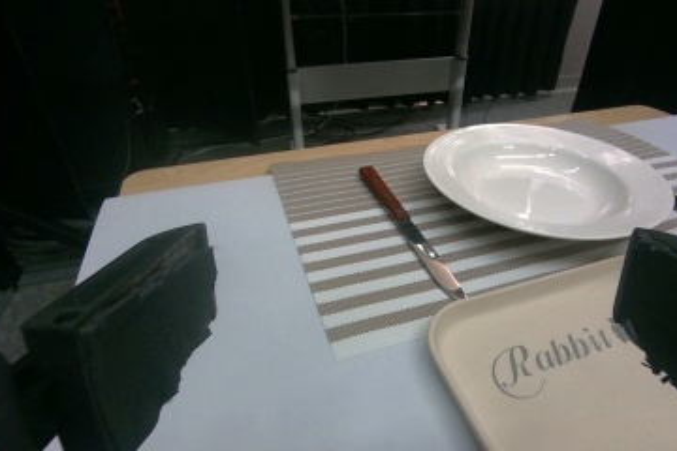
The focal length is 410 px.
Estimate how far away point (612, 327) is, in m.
0.261
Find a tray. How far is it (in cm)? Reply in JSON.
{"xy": [553, 388], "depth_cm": 22.6}
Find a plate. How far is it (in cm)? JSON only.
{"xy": [550, 183], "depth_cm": 40.6}
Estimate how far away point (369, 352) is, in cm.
24.6
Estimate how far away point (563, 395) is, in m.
0.221
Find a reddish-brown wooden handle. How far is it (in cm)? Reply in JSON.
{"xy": [371, 179], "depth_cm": 40.1}
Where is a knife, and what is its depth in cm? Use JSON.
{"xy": [439, 269], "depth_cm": 30.5}
